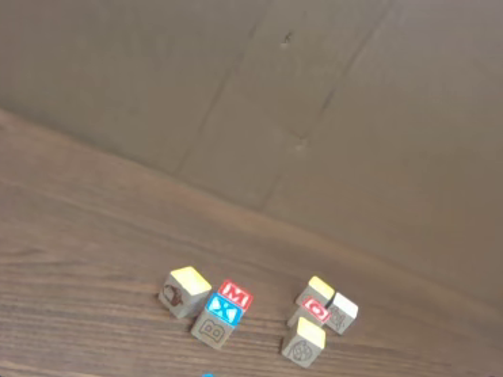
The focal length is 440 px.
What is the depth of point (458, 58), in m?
0.615
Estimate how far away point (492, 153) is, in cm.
71.8
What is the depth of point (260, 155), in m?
0.641
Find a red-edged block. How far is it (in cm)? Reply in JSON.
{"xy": [232, 292], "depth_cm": 40.4}
